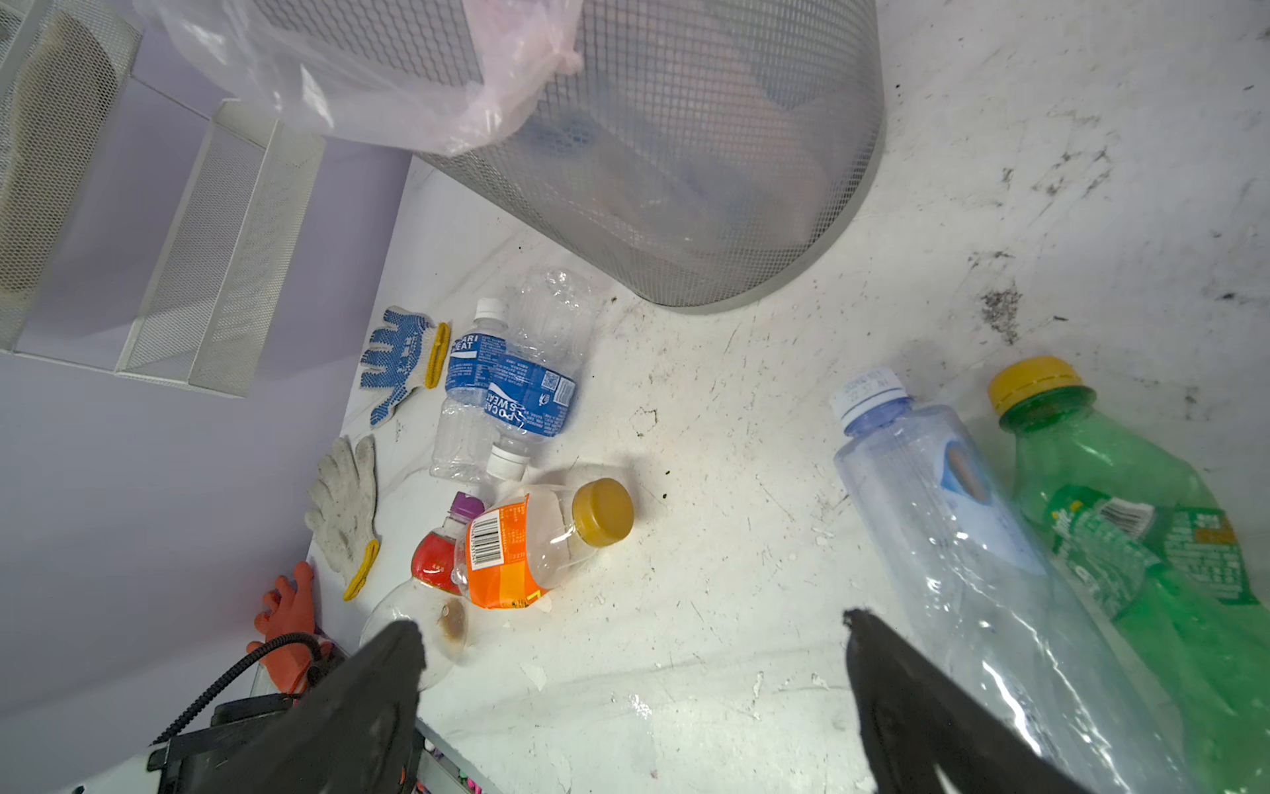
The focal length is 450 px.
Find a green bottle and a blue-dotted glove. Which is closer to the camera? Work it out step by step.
Green bottle: at (1126, 517), depth: about 15.2 cm
Blue-dotted glove: at (399, 345), depth: about 60.2 cm
Compare the depths: 15.2 < 60.2
Closer: green bottle
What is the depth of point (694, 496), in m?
0.295
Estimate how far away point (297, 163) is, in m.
0.543
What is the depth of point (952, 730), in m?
0.064
